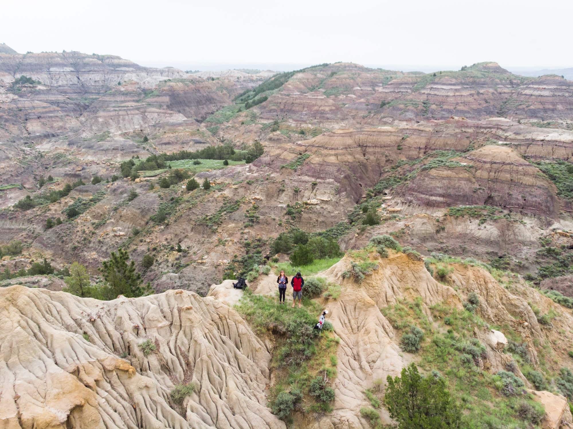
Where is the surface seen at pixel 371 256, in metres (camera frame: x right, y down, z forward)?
(4.97, 2.45, 19.09)

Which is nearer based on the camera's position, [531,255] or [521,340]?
[521,340]

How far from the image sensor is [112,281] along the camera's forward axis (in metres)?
26.1

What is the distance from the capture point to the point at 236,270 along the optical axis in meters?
35.1

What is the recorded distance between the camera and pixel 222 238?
3994cm

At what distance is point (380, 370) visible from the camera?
14.1 meters

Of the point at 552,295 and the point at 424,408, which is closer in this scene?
the point at 424,408

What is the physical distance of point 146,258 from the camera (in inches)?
1517

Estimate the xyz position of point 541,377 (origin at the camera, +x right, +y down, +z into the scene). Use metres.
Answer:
(12.43, 7.93, 15.94)

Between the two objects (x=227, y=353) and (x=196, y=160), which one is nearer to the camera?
(x=227, y=353)

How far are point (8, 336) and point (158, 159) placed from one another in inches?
2488

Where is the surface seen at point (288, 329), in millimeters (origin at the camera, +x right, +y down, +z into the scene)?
(86, 5328, 15164)

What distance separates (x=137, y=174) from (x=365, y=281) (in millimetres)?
54118

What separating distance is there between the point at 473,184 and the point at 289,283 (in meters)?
36.5

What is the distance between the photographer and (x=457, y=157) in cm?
5028

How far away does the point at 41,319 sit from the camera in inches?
454

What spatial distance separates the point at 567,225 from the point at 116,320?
47.7 metres

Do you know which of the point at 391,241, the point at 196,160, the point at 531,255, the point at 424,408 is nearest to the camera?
the point at 424,408

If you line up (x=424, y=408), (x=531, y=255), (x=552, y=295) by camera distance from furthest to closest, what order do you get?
(x=531, y=255), (x=552, y=295), (x=424, y=408)

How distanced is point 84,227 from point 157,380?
43.2 meters

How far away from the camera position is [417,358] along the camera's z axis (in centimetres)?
1477

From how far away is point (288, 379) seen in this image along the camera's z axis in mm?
13883

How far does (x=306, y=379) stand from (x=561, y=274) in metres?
31.3
